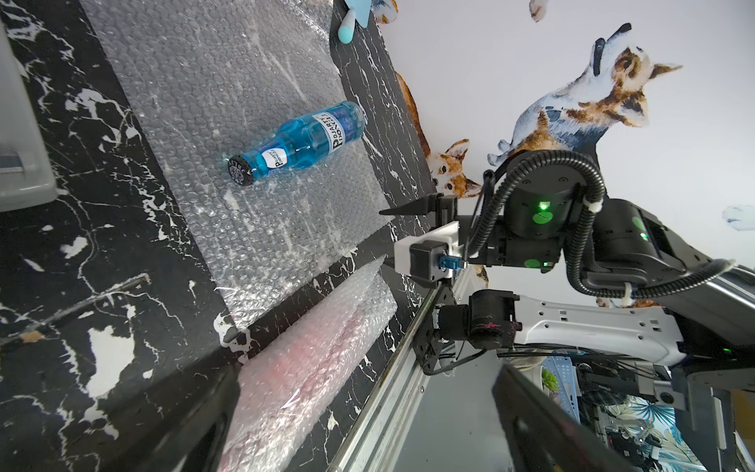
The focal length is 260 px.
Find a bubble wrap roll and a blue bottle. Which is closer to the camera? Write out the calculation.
Bubble wrap roll: at (292, 379), depth ~ 21.4 cm
Blue bottle: at (315, 133), depth ~ 28.5 cm
Depths: 21.4 < 28.5
Answer: bubble wrap roll
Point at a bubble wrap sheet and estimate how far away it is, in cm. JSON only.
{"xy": [224, 67], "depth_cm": 28.7}
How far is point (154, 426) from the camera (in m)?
0.189
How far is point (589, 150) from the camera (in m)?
0.563
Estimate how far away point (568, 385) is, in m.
1.001
